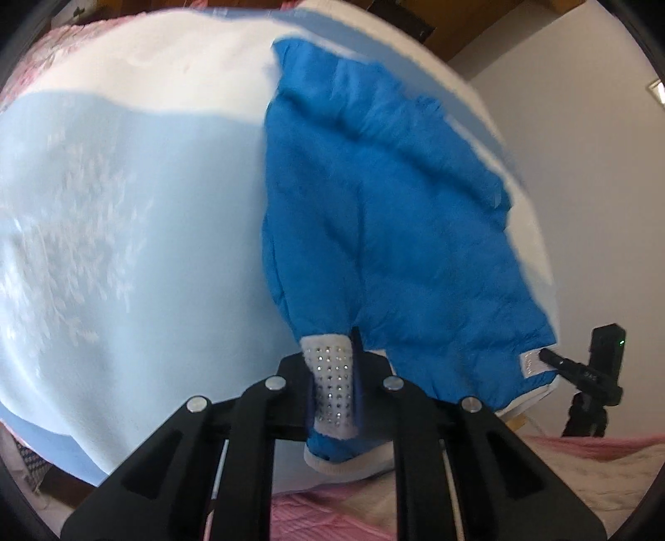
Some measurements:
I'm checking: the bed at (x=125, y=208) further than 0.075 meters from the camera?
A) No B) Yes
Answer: B)
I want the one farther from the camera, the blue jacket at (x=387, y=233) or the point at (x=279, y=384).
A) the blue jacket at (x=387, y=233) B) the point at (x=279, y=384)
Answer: A)
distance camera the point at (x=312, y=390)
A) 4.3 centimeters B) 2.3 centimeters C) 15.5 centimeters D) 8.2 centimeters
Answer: D)
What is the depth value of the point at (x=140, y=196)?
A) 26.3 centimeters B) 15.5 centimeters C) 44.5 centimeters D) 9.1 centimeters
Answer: B)
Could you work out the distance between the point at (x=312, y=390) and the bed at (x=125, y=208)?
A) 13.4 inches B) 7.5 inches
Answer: B)
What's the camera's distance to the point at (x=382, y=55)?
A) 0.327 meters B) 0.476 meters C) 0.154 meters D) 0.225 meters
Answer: B)
